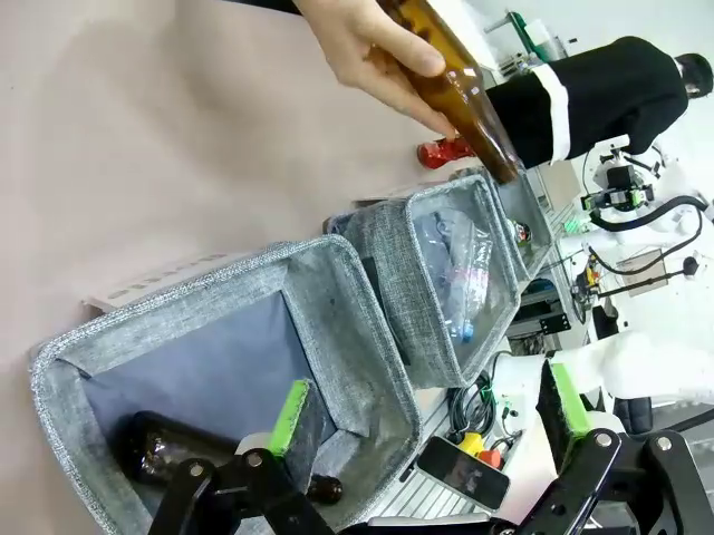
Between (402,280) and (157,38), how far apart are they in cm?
37.1

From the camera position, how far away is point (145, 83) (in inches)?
12.85

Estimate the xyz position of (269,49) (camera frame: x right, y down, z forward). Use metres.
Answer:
(-0.114, -0.293, 0.465)

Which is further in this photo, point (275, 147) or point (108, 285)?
point (275, 147)

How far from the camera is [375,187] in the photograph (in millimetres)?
553

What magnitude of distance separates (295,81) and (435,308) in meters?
0.339

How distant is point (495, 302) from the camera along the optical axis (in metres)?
0.639

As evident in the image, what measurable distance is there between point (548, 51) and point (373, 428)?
2.052 meters

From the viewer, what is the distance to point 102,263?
0.271 meters

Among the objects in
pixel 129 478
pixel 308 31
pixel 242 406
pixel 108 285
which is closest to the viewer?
pixel 129 478

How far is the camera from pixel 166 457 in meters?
0.227

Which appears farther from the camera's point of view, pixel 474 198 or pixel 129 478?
pixel 474 198

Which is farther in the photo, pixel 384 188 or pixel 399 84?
pixel 384 188

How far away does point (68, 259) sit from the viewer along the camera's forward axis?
25.1 centimetres

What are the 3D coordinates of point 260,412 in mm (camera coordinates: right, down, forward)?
(-86, 125, 340)

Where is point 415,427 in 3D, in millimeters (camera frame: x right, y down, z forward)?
(58, 152, 376)

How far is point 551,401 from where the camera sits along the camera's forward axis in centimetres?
12.1

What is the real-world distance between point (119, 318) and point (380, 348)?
9.45 inches

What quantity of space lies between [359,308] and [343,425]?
0.416 feet

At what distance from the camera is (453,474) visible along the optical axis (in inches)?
22.69

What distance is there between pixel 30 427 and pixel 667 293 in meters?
3.064

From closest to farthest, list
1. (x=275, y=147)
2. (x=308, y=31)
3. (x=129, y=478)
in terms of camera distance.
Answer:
(x=129, y=478) → (x=275, y=147) → (x=308, y=31)

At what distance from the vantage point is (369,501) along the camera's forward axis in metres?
0.304
